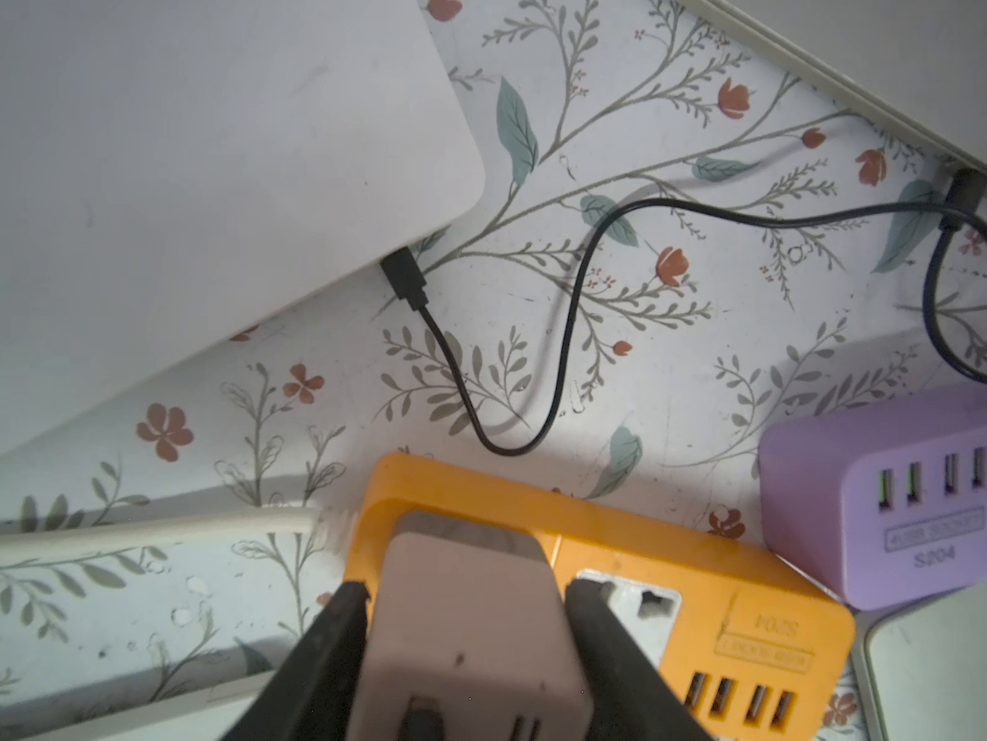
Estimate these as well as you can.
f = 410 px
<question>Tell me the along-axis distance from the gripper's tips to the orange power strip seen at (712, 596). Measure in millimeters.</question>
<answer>Still 18mm.</answer>
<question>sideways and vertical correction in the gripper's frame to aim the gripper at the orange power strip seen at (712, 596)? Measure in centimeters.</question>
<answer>You'd move 6.9cm right and 2.3cm down.</answer>
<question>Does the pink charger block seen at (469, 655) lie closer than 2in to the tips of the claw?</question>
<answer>yes</answer>
